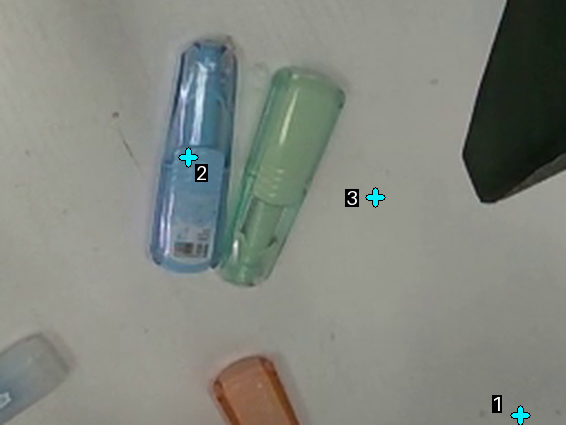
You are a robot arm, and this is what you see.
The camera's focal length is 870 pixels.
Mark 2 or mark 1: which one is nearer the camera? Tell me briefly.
Between mark 2 and mark 1, the one closer to the camera is mark 2.

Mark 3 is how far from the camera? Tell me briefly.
The depth of mark 3 is 34.9 cm.

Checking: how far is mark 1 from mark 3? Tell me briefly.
The estimated distance from mark 3 to mark 1 is 13.3 cm.

